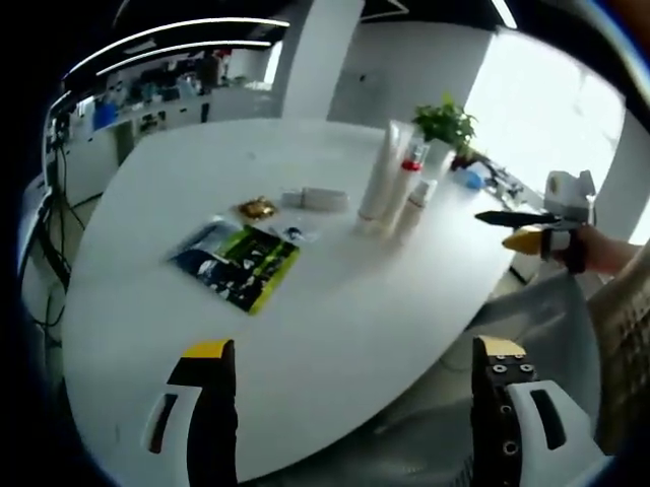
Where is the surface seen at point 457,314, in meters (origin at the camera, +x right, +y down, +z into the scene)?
(0.162, 0.094, 0.276)

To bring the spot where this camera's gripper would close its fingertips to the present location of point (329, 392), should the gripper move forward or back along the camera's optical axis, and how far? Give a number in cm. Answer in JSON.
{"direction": "forward", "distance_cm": 4.3}

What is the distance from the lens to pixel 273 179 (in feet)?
1.388

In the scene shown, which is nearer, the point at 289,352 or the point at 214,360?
the point at 214,360

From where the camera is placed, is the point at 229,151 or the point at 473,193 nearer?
the point at 229,151

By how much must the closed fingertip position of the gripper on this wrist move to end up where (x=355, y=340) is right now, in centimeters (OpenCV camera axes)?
(1.3, 4.6, 9.0)

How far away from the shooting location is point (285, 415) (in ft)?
0.460

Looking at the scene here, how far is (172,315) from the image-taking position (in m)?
0.168

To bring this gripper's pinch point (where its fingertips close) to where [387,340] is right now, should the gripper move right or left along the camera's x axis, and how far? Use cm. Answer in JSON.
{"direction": "right", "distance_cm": 4.8}

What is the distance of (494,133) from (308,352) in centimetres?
249.9

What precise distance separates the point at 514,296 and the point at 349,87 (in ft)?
11.384

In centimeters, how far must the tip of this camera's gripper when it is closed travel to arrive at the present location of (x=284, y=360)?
9.6

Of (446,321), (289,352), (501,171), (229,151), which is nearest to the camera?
(289,352)

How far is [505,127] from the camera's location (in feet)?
4.885

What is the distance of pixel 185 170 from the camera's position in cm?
37.5

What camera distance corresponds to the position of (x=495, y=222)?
9.87 inches

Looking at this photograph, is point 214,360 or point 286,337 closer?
point 214,360

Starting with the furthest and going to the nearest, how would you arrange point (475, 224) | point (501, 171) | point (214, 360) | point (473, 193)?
1. point (501, 171)
2. point (473, 193)
3. point (475, 224)
4. point (214, 360)

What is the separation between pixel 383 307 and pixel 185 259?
263 mm

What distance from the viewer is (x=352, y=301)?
25.2 cm

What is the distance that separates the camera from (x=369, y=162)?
0.649 meters

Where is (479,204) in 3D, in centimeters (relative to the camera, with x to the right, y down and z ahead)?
(51.7, -17.6, 70.8)

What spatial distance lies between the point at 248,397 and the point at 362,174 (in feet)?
1.801

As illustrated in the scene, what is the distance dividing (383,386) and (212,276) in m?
0.224

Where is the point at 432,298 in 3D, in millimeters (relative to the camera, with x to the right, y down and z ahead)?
(123, 70, 286)

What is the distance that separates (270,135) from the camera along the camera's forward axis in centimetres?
66.4

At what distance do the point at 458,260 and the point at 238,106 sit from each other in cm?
125.4
